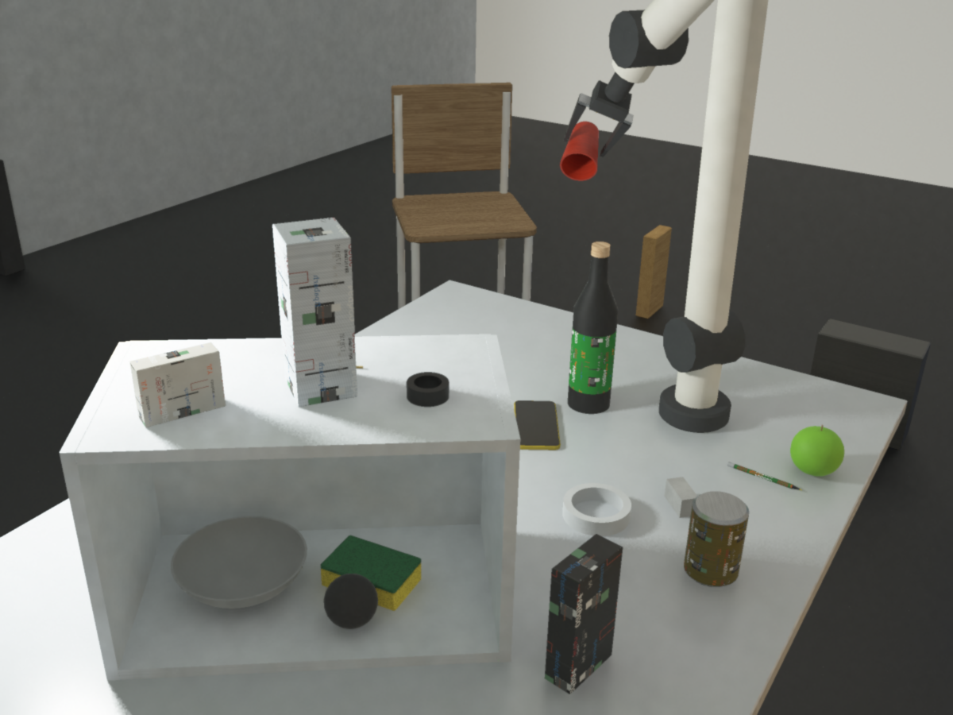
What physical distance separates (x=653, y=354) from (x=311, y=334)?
1015 mm

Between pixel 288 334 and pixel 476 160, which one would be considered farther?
pixel 476 160

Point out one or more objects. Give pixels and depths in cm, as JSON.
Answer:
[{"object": "pen", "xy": [762, 476], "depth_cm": 155.6}, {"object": "box", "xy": [178, 384], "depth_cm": 106.3}]

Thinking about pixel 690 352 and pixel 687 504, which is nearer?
pixel 687 504

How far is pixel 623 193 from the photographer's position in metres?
5.109

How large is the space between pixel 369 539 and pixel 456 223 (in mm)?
2024

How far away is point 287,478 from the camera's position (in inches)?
53.39

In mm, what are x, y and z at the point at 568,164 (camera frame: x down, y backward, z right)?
(-374, -1918, 178)

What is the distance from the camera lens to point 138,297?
3.831m

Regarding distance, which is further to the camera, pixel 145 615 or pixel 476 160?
pixel 476 160

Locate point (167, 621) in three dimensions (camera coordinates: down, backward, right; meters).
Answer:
(0.329, -1.229, -0.385)

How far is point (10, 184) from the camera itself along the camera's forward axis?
4.072 m

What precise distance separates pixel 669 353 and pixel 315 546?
687 mm

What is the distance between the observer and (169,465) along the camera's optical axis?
52.43 inches

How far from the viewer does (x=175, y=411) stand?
1.074 meters

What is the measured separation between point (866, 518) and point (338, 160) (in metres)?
3.774

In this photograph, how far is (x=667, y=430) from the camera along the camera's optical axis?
168.5cm

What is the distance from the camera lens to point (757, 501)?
150.4 cm
